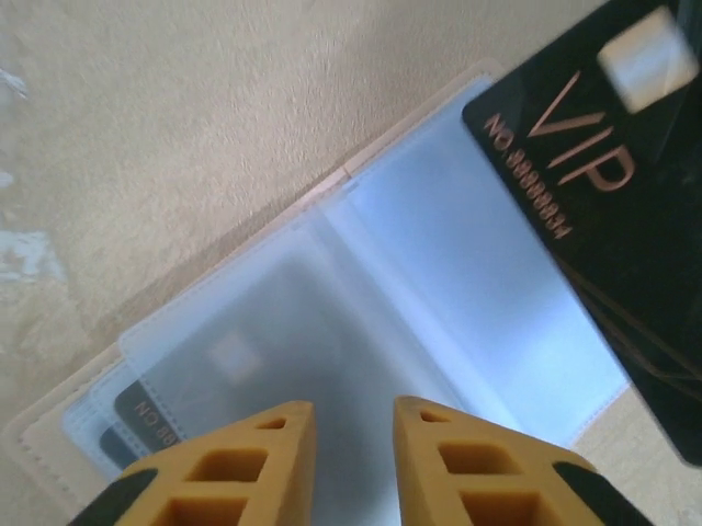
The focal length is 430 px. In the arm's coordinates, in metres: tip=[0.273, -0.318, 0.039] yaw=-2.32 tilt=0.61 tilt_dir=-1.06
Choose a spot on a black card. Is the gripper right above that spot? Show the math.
Black card: at (135, 406)
Going straight down, the gripper lands at: (339, 403)
Gap right in the image ≈ -0.047 m
Gap up in the image ≈ 0.002 m
Image right, in the arm's axes = (cos(yaw), sin(yaw)) = (cos(-2.32), sin(-2.32)) = (-0.681, -0.732)
Image up, in the arm's axes = (-sin(yaw), cos(yaw)) = (0.732, -0.681)
Move = gap right × image right + gap up × image up = -0.047 × (-0.681, -0.732) + 0.002 × (0.732, -0.681) = (0.033, 0.033) m
Goal = tip + move = (0.273, -0.318) + (0.033, 0.033) = (0.306, -0.285) m
Distance to move = √(0.033² + 0.033²) = 0.047 m
Lined up (within 0.02 m)? 0.047 ≥ 0.02, so no
